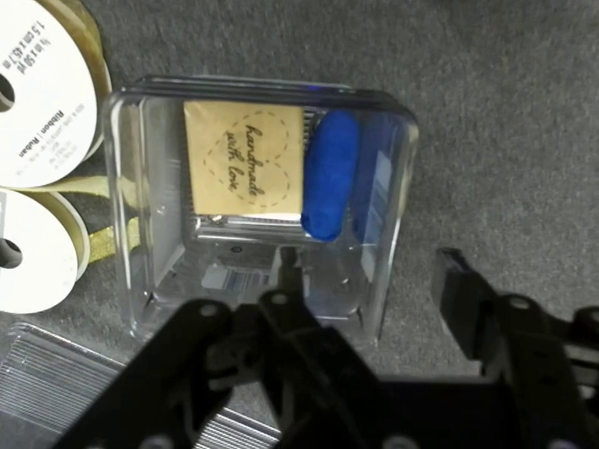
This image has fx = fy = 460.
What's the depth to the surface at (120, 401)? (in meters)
0.084
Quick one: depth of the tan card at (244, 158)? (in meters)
0.199
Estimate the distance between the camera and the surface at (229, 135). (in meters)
0.193
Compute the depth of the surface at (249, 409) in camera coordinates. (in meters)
0.334
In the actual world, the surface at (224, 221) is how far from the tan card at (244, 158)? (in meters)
0.063
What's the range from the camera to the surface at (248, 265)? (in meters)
0.243
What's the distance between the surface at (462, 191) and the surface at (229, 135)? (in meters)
0.139
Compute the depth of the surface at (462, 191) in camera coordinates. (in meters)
0.260
